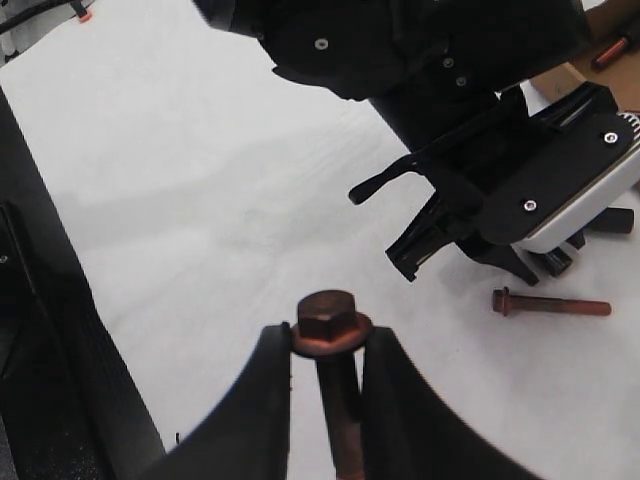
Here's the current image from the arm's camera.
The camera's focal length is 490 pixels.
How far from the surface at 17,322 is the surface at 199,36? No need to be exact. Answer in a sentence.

The segment joining the surface at 199,36 and the surface at 17,322 has a length of 0.35 meters.

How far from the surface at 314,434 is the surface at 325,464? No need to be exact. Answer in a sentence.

The segment joining the surface at 325,464 and the surface at 314,434 has a length of 0.02 meters.

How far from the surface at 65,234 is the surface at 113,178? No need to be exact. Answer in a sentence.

The segment joining the surface at 113,178 and the surface at 65,234 has a length of 0.07 meters.

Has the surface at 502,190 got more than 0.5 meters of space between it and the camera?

No.

